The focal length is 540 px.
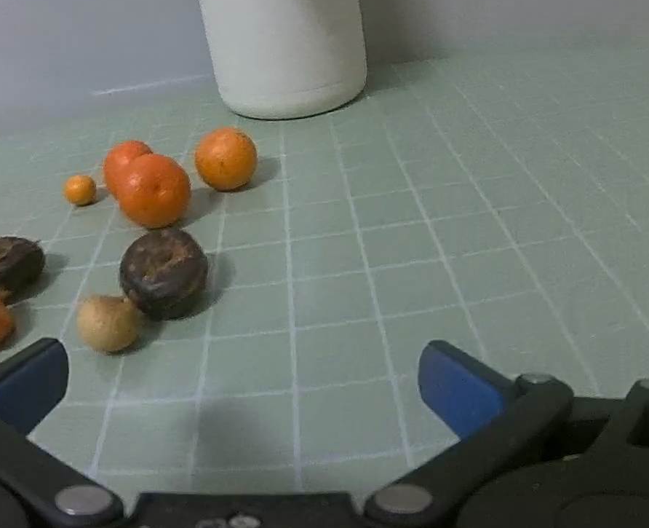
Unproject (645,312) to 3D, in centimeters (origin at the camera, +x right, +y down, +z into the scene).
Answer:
(13.8, 2.3, 20.2)

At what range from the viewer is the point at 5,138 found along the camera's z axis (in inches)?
18.76

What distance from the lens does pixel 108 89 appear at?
0.501 m

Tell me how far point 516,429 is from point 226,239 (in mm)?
228

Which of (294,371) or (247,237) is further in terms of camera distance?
(247,237)

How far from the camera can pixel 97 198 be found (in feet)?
1.127

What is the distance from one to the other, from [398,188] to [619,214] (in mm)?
128

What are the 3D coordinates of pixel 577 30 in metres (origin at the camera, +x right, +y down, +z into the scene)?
(0.278, -0.237, 0.494)

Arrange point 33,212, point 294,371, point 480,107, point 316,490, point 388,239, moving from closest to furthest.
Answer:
point 316,490 → point 294,371 → point 388,239 → point 33,212 → point 480,107

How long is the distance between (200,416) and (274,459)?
0.116 feet

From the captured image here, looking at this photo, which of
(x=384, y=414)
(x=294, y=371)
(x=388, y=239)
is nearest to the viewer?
(x=384, y=414)

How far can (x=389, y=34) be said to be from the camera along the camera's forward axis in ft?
1.614

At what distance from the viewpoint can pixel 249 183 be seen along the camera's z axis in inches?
13.13

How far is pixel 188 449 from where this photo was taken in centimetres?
17.8

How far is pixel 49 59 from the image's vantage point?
18.78 inches

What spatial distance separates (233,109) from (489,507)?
1.340 feet

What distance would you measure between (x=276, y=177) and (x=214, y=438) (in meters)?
0.194

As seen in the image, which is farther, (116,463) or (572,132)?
(572,132)

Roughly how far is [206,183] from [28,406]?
23.6cm

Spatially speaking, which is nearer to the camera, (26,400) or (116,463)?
(26,400)

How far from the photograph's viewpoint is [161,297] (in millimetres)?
226

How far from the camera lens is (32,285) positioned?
0.267 meters

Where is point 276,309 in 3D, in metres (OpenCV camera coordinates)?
(-0.021, 0.020, 0.236)
